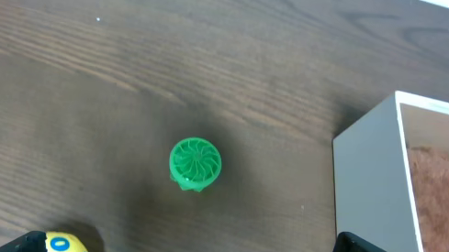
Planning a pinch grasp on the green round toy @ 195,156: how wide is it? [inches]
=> approx. 2.0 in
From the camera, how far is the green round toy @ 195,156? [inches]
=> approx. 11.6 in
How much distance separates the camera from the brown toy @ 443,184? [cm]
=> approx. 25.7 cm
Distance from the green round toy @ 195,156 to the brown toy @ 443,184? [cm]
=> approx. 22.1 cm
